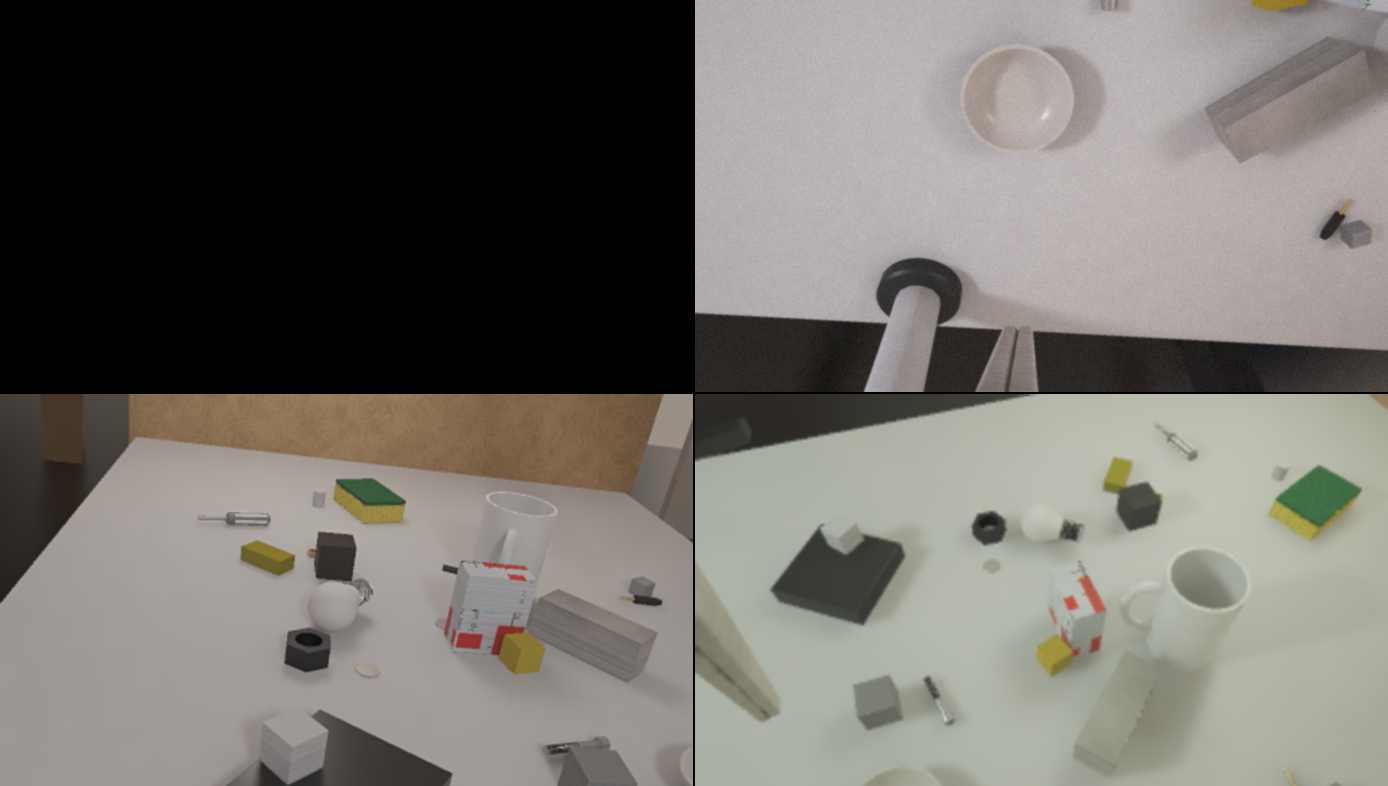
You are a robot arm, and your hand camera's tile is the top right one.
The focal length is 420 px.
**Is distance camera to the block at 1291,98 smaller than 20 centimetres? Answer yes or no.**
No.

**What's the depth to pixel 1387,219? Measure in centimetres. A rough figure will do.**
46 centimetres.

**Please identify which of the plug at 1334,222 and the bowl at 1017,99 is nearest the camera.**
The bowl.

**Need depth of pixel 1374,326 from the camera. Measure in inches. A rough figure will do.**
22 inches.

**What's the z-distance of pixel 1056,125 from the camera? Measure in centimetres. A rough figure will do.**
36 centimetres.

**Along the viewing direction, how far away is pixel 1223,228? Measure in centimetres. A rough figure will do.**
45 centimetres.

